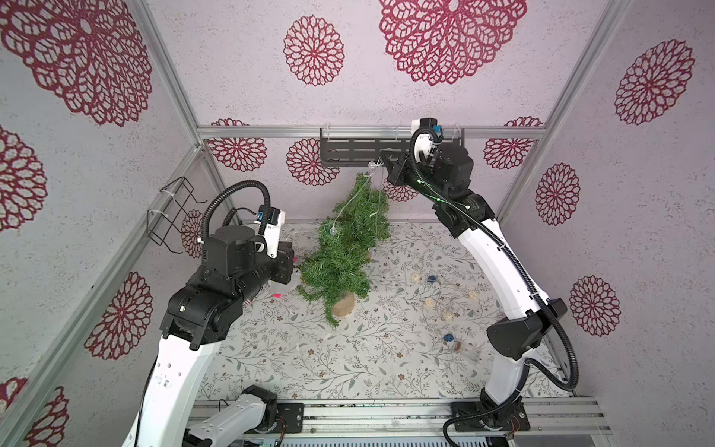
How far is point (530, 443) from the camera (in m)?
0.726
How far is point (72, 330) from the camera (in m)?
0.526
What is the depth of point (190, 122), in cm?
89.8
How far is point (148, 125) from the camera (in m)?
0.746
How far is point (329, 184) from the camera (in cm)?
113.8
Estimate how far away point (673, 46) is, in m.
0.591
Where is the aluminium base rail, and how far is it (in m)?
(418, 419), 0.763 m
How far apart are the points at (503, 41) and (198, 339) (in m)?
1.011
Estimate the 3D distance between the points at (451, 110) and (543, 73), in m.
0.269
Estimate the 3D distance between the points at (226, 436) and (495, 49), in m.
1.143
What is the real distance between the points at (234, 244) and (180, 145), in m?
0.703
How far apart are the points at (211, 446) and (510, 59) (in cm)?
115.6
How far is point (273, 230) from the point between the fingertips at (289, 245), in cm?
11.0
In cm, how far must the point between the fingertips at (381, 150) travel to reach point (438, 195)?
19.5
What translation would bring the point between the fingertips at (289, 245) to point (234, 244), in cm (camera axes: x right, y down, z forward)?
-2.6, 0.1, -22.1
